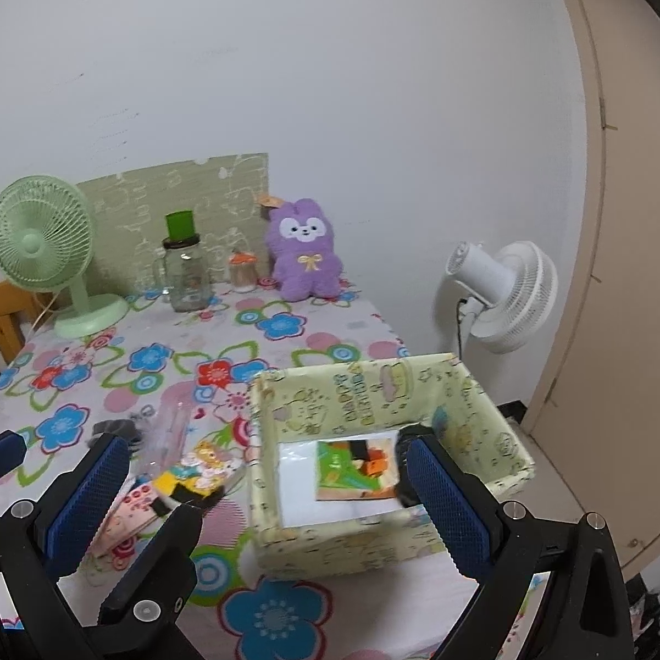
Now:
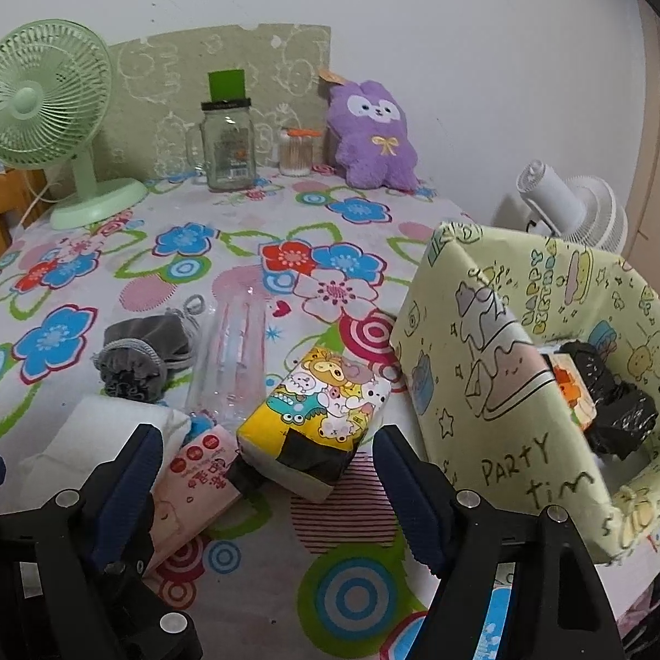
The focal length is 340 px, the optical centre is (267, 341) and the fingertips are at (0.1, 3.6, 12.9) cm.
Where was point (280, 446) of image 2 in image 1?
[171, 490]
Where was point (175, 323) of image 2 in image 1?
[131, 425]
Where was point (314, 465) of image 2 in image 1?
[189, 501]
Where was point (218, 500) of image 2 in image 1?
[145, 516]
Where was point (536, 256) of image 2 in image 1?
[339, 378]
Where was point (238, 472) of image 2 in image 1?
[156, 503]
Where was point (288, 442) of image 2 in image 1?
[176, 489]
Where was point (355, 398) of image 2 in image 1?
[219, 469]
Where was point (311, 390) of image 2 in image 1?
[193, 464]
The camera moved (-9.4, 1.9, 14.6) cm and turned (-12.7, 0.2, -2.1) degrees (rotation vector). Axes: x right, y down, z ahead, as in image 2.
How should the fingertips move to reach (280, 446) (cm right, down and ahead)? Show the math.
In image 1: (171, 490)
Lens distortion: too large to triangulate
Depth ≈ 14.5 cm
Right of the camera = (x − centre x) × depth ÷ focal length = (280 − 267) × 14.5 ÷ 340 = 0.6 cm
Down from the camera = (y − centre y) × depth ÷ focal length = (446 − 341) × 14.5 ÷ 340 = 4.5 cm
Offset = (right, down, depth) − fingertips = (0.6, 4.5, 14.5) − (0.1, 3.6, 12.9) = (0.5, 0.9, 1.6) cm
Between the fingers? maybe
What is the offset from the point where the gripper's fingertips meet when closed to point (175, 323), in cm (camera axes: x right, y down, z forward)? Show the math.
In image 1: (131, 425)
Lens distortion: too large to triangulate
Depth ≈ 20.5 cm
Right of the camera ≈ -5.7 cm
Down from the camera ≈ -1.1 cm
Offset = (right, down, depth) − fingertips = (-5.7, -1.1, 20.5) − (0.1, 3.6, 12.9) = (-5.8, -4.7, 7.6) cm
Between the fingers? no
